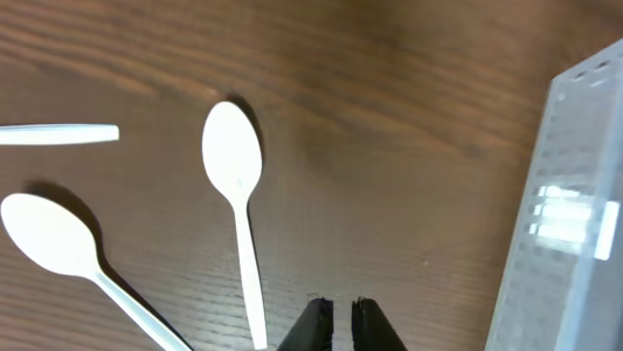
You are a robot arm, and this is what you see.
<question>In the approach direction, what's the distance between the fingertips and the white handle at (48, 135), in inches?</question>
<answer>6.5 inches</answer>
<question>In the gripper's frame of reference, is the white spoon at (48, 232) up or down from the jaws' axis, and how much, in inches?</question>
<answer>Down by 2.4 inches</answer>
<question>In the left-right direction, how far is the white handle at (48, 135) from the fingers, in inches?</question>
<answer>Left by 7.5 inches</answer>
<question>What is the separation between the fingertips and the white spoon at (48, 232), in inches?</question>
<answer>9.2 inches</answer>
